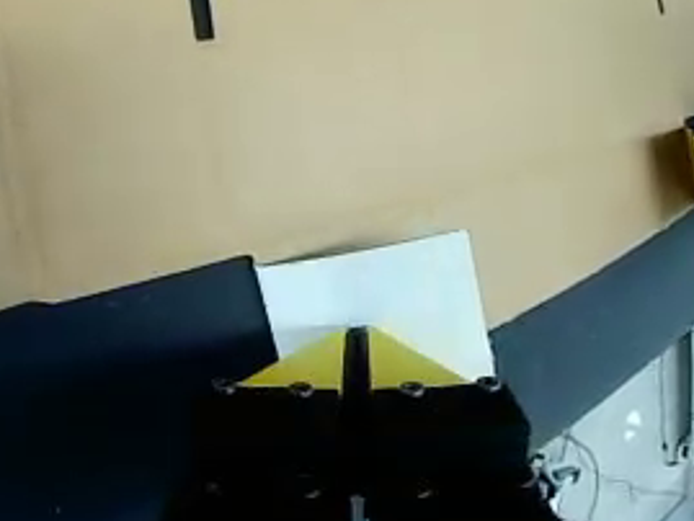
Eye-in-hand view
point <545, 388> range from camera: 0.161 m.
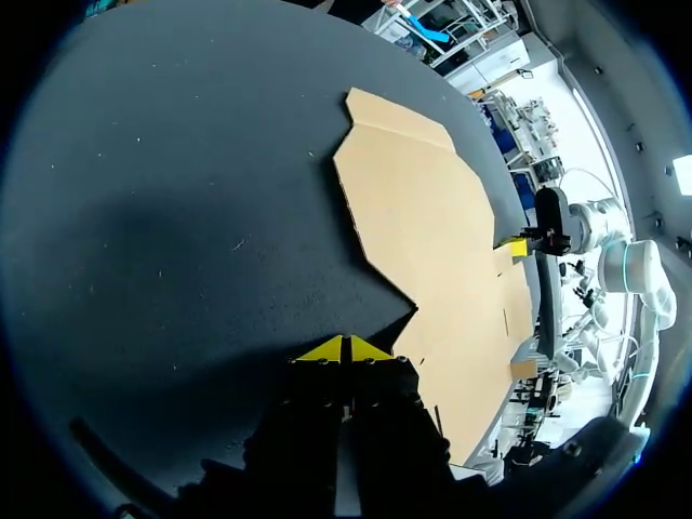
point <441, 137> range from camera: 0.243 m.
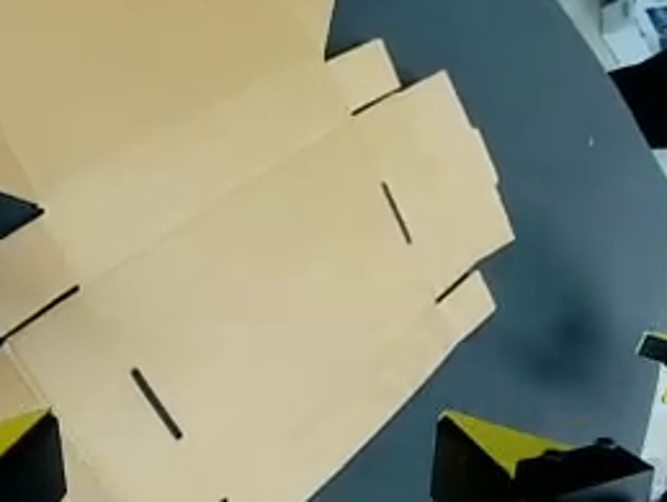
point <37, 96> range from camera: 0.214 m.
